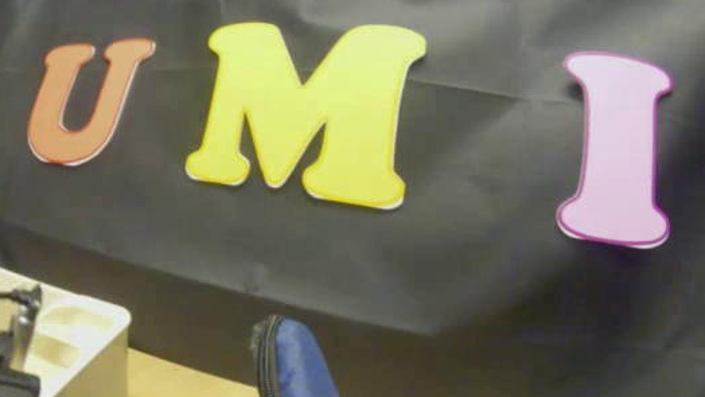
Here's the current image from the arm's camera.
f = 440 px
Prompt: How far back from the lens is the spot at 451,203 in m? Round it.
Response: Approx. 0.60 m.

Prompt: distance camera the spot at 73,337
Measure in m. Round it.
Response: Approx. 0.39 m.

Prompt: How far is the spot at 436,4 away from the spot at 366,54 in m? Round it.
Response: Approx. 0.15 m.

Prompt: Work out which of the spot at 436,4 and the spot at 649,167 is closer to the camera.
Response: The spot at 649,167.

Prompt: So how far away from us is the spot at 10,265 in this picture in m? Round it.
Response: Approx. 0.68 m.

